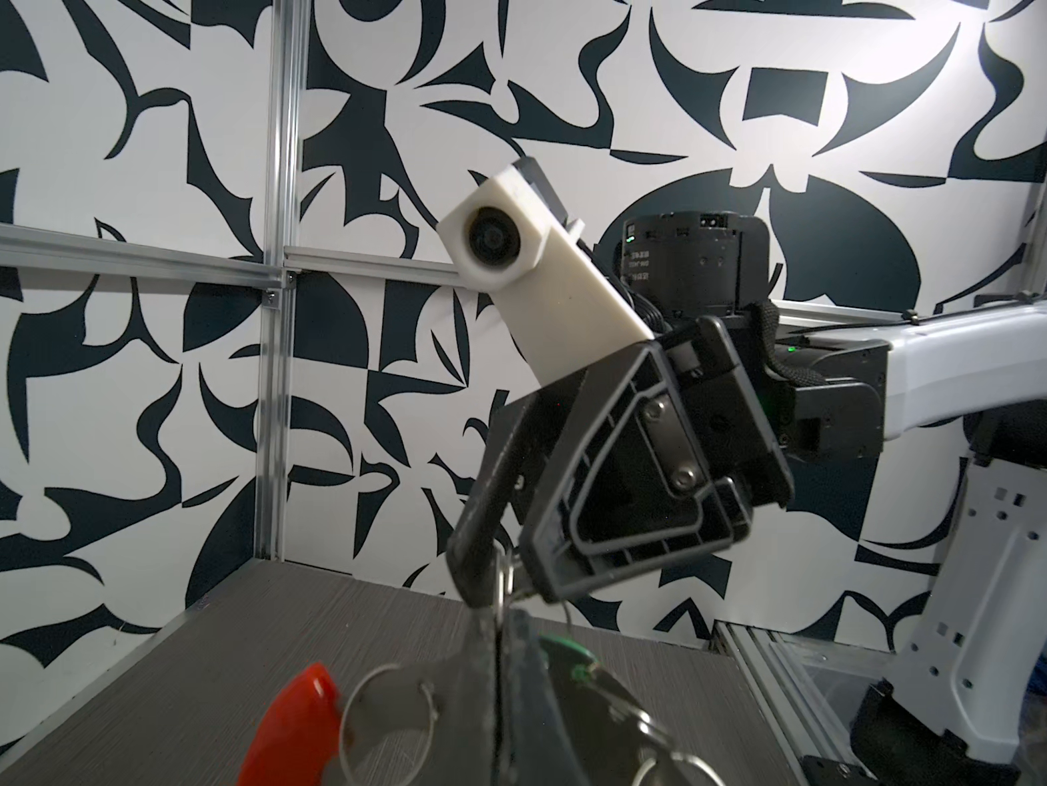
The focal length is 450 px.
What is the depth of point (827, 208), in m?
0.592
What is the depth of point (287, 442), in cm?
74.5
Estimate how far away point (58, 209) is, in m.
0.401
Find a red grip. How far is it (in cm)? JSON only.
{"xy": [294, 743], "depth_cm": 10.7}
